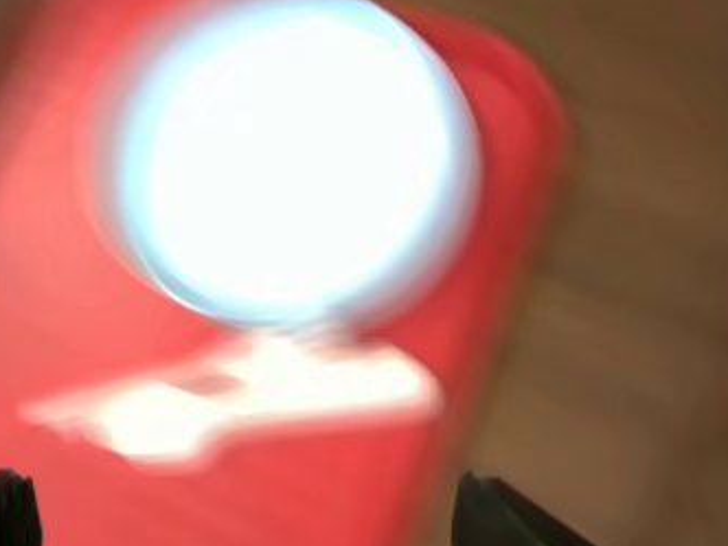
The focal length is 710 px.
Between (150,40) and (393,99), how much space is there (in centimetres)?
14.5

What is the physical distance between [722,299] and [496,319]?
10.0cm

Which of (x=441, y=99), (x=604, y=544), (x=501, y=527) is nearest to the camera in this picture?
(x=501, y=527)

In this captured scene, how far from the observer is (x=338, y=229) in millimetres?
362

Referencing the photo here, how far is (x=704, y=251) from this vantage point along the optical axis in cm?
36.1

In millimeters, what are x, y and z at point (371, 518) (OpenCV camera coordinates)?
(2, 114, 339)

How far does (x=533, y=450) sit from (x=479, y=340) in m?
0.055

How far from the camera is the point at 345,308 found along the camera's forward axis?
35.2 centimetres

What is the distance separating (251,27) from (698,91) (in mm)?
230

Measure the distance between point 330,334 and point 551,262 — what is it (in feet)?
0.368

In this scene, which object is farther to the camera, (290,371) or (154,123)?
(154,123)

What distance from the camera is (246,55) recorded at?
0.383 meters

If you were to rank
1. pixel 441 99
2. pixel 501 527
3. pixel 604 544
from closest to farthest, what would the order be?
pixel 501 527
pixel 604 544
pixel 441 99

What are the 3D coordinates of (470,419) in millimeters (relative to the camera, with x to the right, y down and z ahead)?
(48, 69, 348)

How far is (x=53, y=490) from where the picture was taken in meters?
0.344

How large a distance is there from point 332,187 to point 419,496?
0.155 meters

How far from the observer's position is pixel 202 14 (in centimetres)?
39.2

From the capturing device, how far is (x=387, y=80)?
0.373 metres

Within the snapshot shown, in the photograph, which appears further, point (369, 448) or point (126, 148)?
point (126, 148)

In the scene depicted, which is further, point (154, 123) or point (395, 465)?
point (154, 123)

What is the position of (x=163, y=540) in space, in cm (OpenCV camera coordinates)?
(-9.8, 13.0, 33.9)

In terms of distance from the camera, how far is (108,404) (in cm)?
35.1

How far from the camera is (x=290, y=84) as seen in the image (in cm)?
37.9
